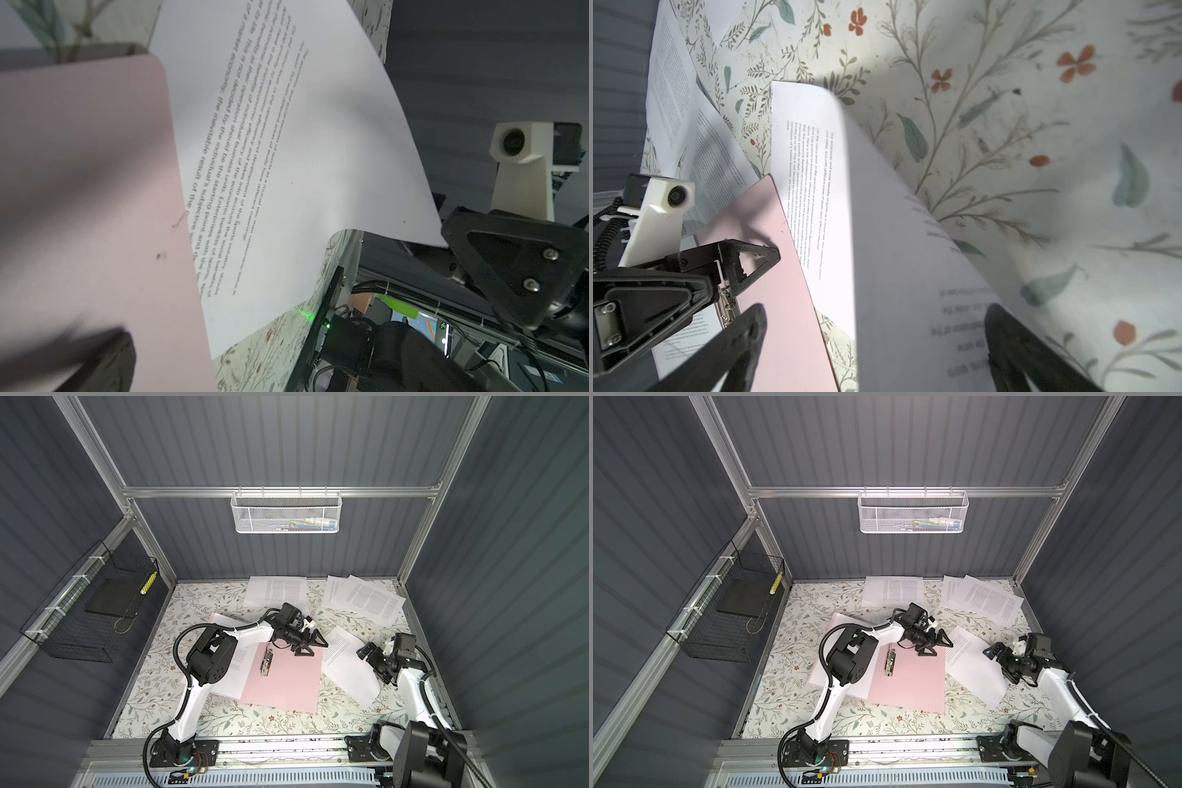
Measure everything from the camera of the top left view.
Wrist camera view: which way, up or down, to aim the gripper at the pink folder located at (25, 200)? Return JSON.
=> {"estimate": "up"}
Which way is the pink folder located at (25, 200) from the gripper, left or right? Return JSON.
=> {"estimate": "left"}
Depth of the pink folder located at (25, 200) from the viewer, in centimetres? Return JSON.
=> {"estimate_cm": 6.1}
